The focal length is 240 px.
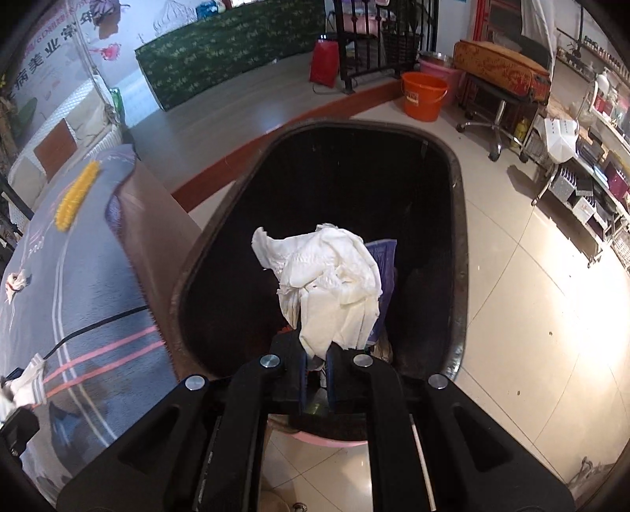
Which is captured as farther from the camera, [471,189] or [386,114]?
[386,114]

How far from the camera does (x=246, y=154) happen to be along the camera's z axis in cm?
105.1

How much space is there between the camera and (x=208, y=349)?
0.563 ft

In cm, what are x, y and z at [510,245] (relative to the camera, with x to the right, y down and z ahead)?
(78.7, -4.0, 75.8)

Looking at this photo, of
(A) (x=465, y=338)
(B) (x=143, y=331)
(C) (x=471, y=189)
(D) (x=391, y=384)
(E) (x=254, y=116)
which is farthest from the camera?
(E) (x=254, y=116)

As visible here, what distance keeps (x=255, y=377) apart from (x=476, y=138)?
161.6 centimetres

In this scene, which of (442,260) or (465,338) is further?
(442,260)

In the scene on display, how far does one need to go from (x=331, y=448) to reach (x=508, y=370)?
2.019 ft

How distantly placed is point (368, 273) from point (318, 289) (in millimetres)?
25

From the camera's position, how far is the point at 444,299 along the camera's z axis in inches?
5.76

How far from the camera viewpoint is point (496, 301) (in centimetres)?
66.6

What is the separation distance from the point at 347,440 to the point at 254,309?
0.643 feet

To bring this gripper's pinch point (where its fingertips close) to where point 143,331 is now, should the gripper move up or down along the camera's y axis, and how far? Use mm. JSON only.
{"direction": "down", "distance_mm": 27}

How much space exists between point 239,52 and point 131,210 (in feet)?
7.588

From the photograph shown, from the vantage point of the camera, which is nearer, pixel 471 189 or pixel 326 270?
pixel 326 270

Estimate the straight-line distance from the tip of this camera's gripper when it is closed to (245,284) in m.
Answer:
0.141

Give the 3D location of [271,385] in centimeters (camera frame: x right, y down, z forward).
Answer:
(-1.5, 4.2, 7.0)

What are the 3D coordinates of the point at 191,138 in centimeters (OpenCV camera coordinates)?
(-74.0, -68.8, 117.0)

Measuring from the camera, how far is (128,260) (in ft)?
0.536

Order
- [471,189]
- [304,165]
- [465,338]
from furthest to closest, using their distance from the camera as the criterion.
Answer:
[471,189]
[304,165]
[465,338]

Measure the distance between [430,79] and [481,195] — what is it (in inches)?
33.63

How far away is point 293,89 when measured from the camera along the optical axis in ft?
4.296

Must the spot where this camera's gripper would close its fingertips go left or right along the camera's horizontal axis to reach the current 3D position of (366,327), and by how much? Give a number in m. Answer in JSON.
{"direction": "right", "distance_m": 0.021}

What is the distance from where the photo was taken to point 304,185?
31.8 centimetres

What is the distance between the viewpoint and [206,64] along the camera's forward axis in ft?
4.806

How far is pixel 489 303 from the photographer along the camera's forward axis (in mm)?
669

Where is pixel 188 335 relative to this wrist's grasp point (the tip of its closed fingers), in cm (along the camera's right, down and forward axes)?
(-9.4, 2.2, 2.2)
